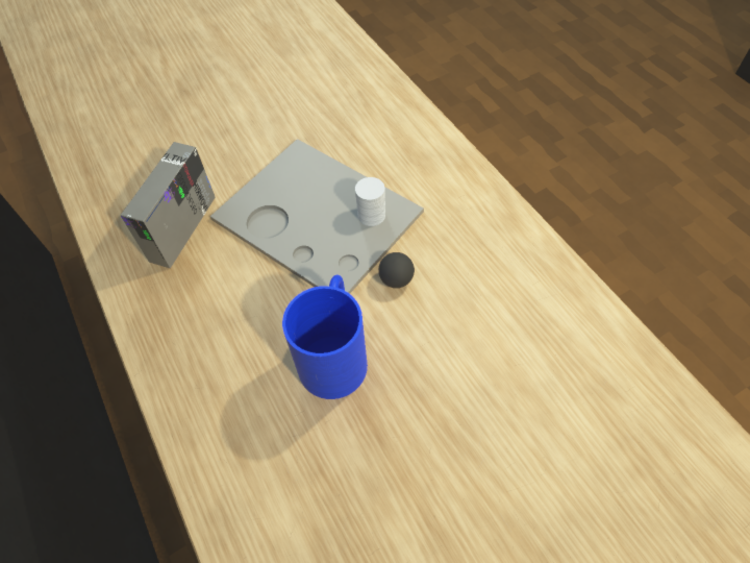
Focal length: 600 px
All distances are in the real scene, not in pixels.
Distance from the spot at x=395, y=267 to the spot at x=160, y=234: 28 cm
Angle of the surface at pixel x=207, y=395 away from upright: 90 deg
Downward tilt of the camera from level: 57 deg
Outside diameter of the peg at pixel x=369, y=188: 4 cm
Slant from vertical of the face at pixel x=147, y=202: 89 deg
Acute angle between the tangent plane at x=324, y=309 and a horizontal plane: 90 deg
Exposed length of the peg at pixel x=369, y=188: 5 cm
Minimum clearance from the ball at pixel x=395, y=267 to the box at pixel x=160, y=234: 25 cm
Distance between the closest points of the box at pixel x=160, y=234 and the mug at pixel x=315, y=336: 21 cm
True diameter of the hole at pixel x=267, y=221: 5 cm
